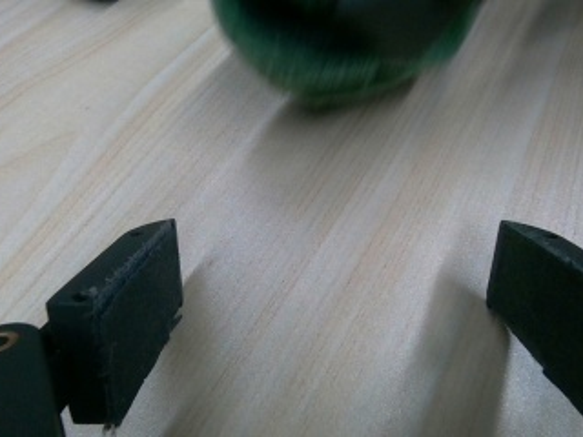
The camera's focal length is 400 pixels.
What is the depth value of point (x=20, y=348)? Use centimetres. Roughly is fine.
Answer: 5 cm
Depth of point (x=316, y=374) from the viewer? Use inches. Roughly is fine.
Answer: 4 in
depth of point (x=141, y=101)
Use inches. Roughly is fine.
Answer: 5 in
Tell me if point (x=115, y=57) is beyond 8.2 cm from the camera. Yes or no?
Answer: yes
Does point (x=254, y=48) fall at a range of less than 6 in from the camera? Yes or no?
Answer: yes
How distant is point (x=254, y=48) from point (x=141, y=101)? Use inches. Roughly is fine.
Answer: 2 in
